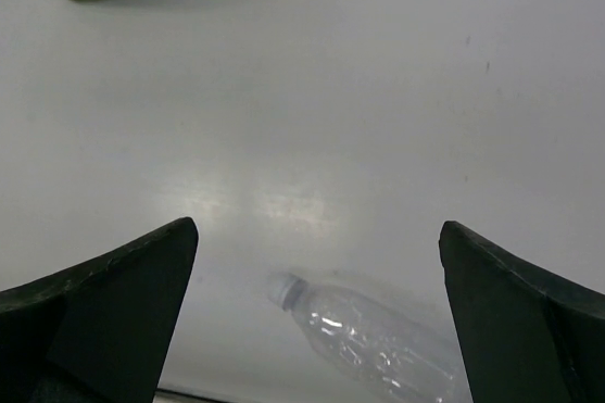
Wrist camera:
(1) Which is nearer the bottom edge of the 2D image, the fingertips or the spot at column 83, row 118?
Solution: the fingertips
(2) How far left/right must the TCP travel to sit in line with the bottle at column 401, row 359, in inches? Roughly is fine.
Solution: right 3 in
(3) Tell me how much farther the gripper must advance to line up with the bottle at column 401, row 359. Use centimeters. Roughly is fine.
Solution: 5 cm
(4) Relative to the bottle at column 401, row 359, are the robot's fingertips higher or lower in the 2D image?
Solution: higher
